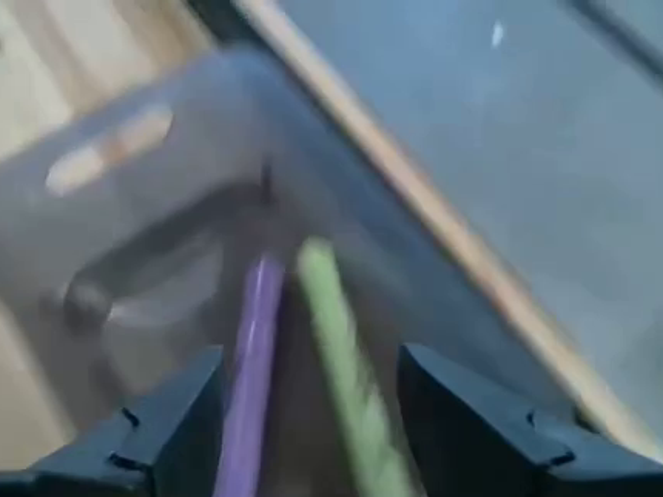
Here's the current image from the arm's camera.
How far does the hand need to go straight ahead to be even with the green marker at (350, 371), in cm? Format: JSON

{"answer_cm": 8.8}

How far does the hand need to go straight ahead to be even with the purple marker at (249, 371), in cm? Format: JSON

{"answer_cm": 8.8}

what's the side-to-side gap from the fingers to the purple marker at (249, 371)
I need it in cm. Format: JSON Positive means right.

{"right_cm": -1.9}

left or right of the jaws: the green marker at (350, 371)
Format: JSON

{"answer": "right"}

